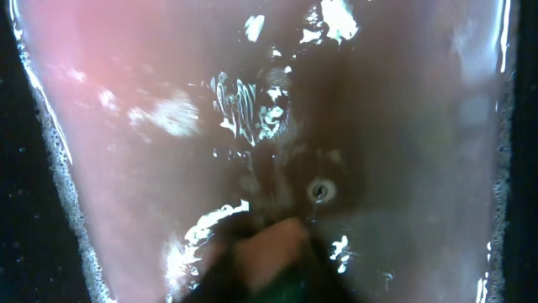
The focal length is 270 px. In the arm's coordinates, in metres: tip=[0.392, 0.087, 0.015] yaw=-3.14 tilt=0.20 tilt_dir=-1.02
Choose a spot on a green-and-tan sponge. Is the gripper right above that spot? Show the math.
Green-and-tan sponge: pixel (265, 253)
Going straight down, the gripper lands at: (265, 250)
Error right in the image ≈ 0.000 m
Error up in the image ≈ 0.001 m
Image right, in the arm's axes = (cos(yaw), sin(yaw)) = (cos(-3.14), sin(-3.14)) = (-1.000, -0.002)
Image up, in the arm's axes = (-sin(yaw), cos(yaw)) = (0.002, -1.000)
Move = error right × image right + error up × image up = 0.000 × (-1.000, -0.002) + 0.001 × (0.002, -1.000) = (0.000, -0.001) m
Goal = tip + move = (0.392, 0.087) + (0.000, -0.001) = (0.392, 0.086) m
Length of the move = √(0.000² + (-0.001)²) = 0.001 m
Lined up (within 0.02 m)? 0.001 < 0.02, so yes
